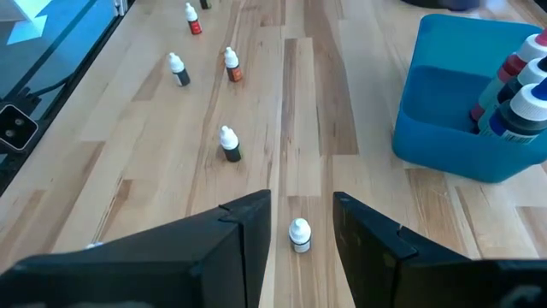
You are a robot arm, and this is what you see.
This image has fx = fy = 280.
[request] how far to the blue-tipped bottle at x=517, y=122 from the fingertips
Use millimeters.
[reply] 207
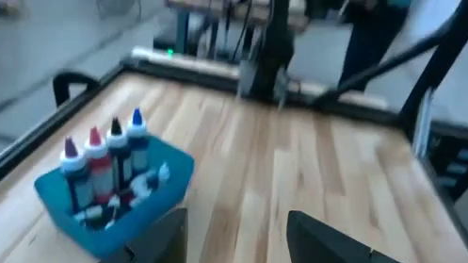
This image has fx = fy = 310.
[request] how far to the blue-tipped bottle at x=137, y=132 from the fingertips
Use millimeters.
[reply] 367
